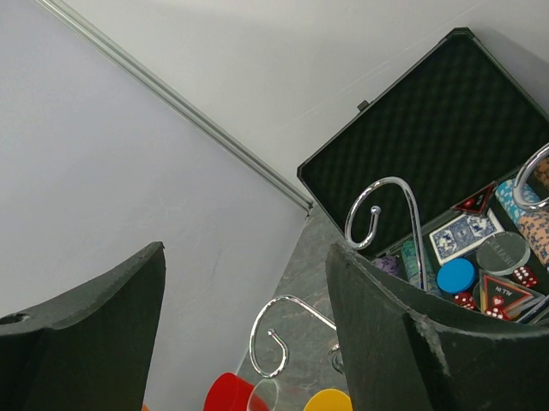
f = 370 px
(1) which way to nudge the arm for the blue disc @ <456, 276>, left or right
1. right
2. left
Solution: 1.
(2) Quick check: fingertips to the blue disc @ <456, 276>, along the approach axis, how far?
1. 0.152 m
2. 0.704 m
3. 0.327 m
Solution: 1.
